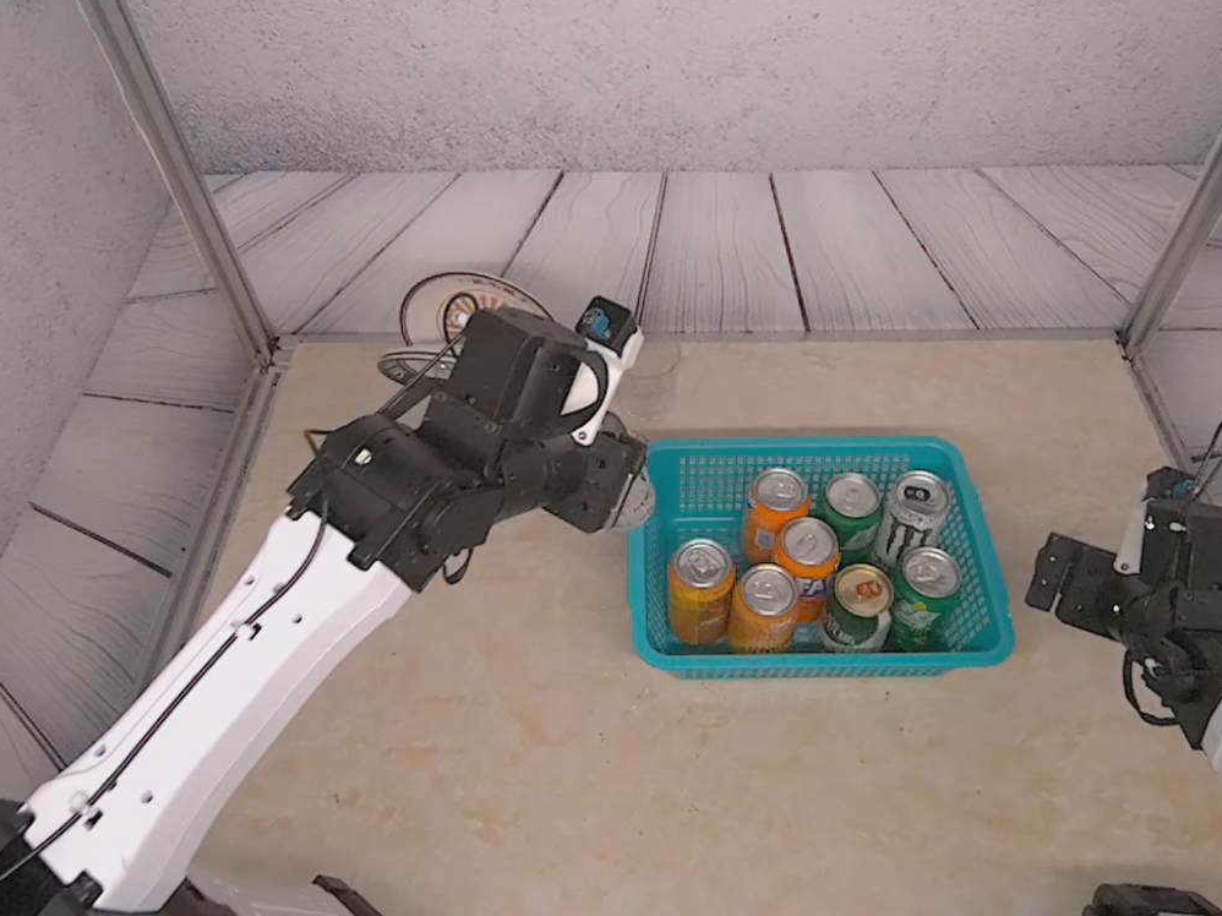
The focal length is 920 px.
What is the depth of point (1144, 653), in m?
0.63
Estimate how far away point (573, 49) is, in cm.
96.8
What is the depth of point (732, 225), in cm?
113.0
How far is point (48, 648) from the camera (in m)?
0.83
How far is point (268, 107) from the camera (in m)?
1.02
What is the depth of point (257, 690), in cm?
41.7
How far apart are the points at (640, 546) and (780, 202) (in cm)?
46.1
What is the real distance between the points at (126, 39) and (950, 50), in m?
0.84
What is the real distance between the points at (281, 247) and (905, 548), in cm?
82.8
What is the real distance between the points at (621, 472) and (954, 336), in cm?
79.8
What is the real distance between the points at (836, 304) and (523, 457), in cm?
78.4
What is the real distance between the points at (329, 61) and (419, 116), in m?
0.10
